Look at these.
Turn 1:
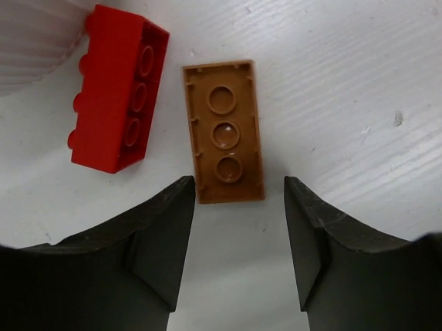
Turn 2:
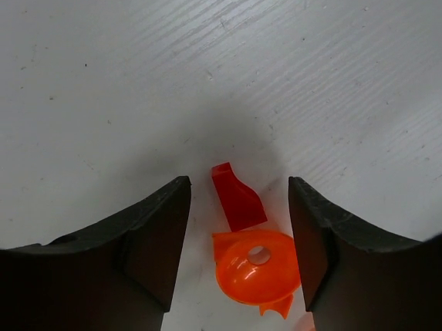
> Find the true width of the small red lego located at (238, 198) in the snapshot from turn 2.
The small red lego located at (238, 198) in the snapshot from turn 2: about 1.7 centimeters.
